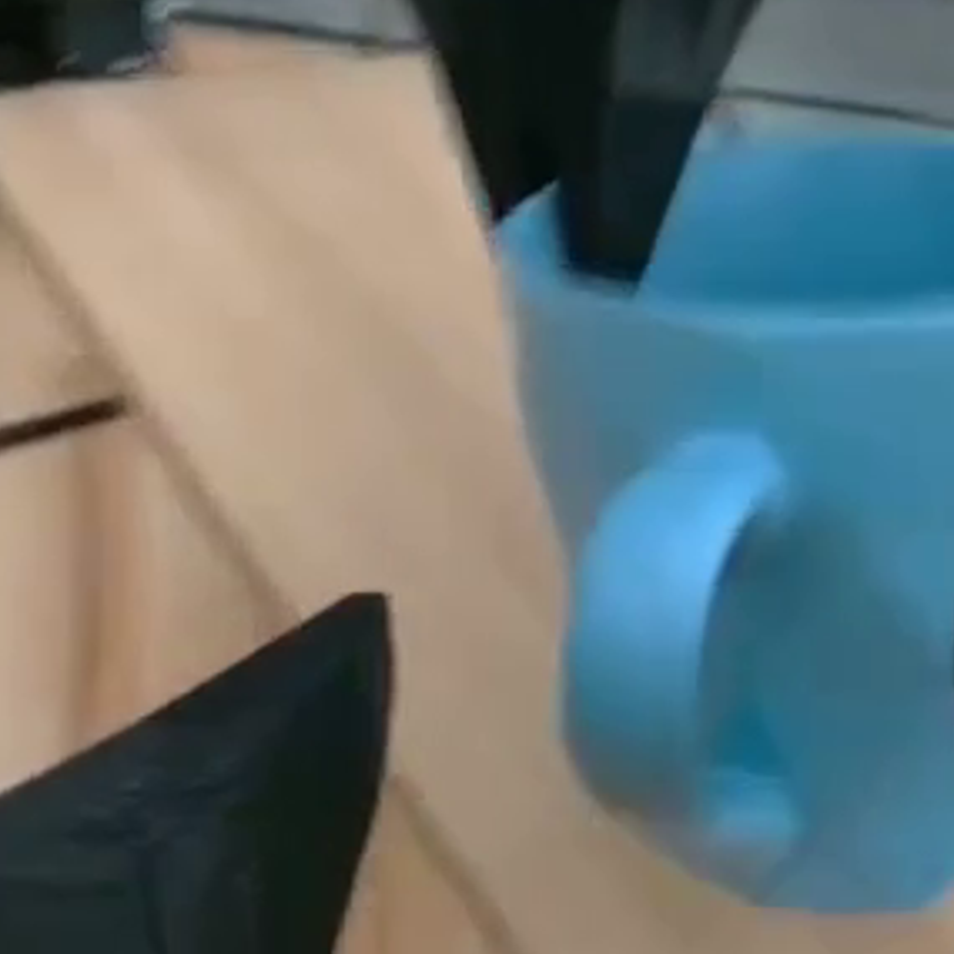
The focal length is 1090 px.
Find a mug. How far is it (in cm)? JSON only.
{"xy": [845, 416], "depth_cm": 11.5}
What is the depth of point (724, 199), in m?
0.18
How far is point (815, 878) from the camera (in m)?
0.15
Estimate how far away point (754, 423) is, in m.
0.12
